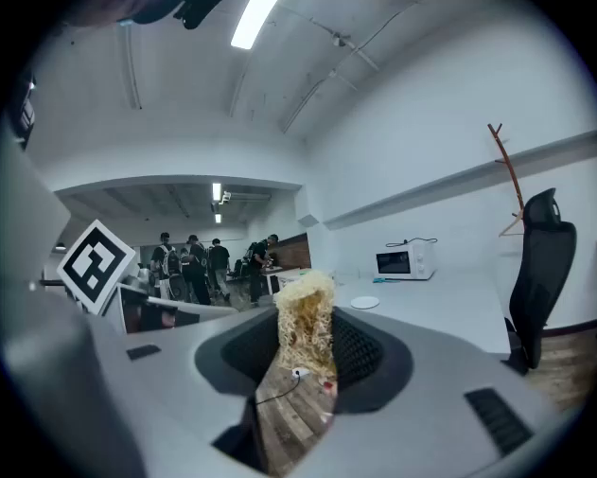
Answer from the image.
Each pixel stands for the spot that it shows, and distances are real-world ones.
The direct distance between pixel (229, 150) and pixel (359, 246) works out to 86.0in.
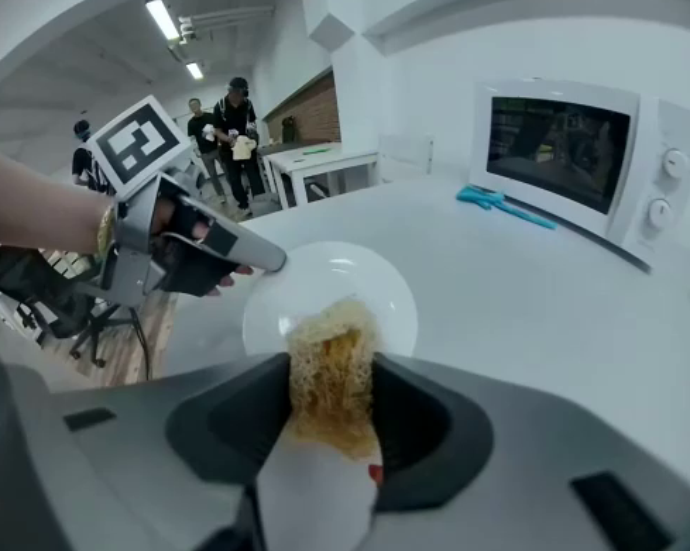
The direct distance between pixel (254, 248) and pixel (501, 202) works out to 18.3in.
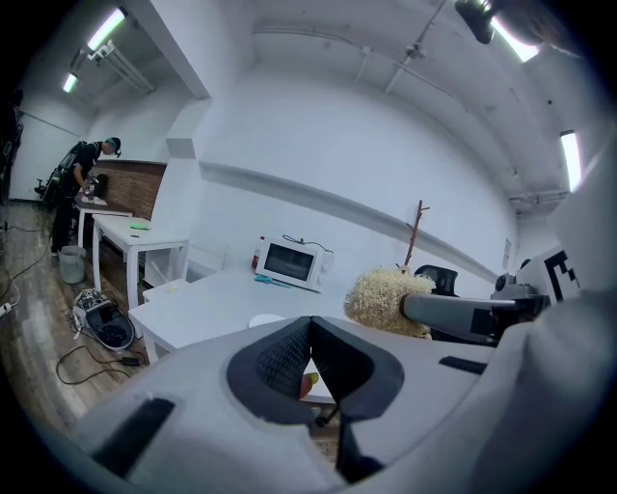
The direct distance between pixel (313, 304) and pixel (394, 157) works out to 59.1in.
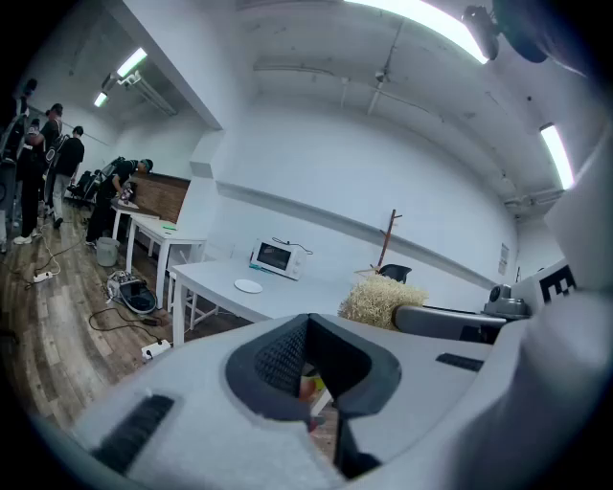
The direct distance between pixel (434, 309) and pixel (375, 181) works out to 68.3in.
